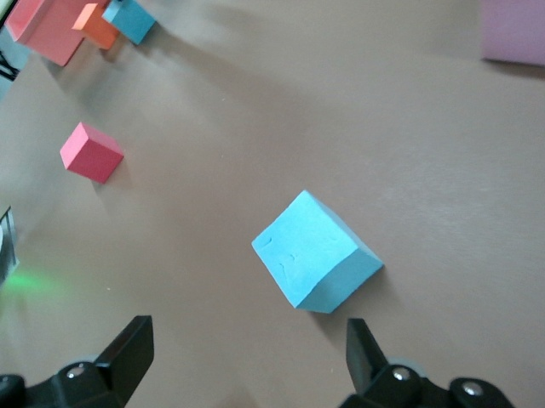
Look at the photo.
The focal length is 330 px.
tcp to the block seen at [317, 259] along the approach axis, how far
4.9 centimeters
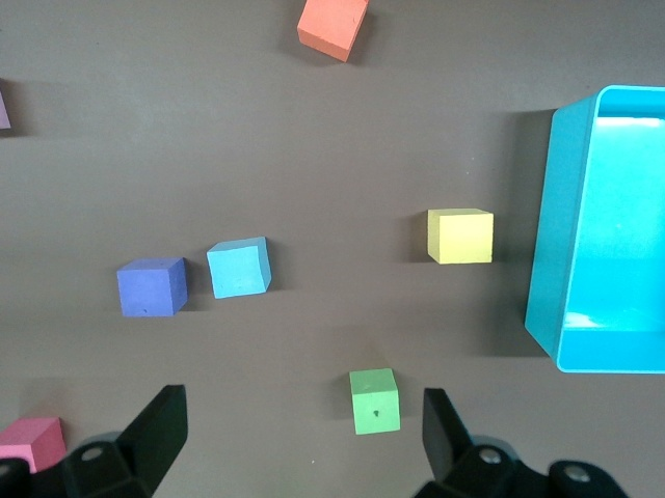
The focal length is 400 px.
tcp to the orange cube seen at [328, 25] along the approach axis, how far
30.0 centimeters
